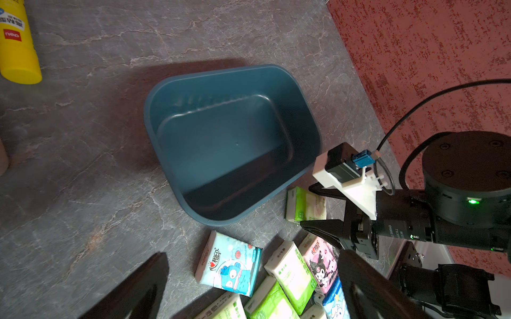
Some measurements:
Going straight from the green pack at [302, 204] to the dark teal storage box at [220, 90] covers 21.3 centimetres.
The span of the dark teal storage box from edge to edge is 16.4 centimetres.
